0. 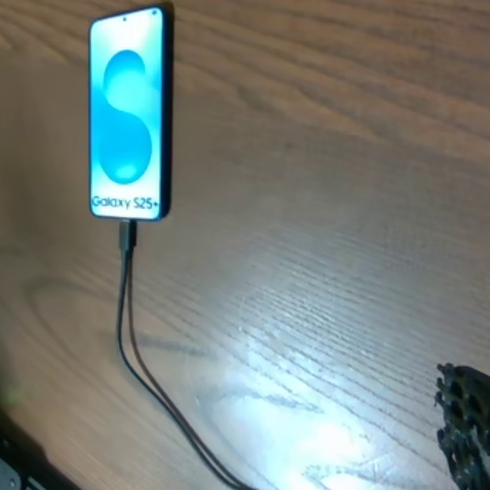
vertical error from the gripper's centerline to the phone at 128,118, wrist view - Up 17 mm
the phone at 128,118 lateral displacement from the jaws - Left 53 mm
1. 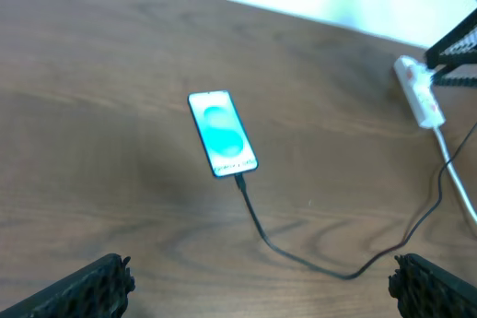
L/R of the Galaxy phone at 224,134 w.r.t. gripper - Left
